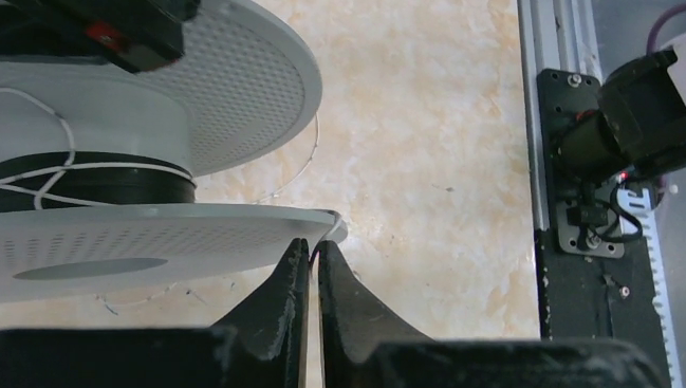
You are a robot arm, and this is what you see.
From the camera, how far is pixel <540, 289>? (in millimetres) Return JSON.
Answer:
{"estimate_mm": 431}
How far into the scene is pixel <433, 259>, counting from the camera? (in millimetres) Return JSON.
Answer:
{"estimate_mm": 411}
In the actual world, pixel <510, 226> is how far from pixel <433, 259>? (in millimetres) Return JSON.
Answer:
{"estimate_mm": 87}
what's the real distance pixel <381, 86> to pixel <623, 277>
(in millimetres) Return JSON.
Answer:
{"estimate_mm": 293}
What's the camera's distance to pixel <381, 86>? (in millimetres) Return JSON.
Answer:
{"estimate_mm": 454}
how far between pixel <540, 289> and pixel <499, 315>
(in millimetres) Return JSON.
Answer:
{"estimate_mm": 52}
